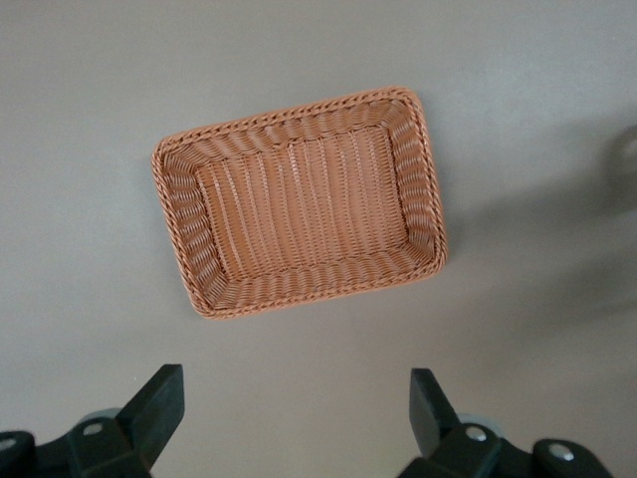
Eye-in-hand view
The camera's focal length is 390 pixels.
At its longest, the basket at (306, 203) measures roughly 345 millimeters.
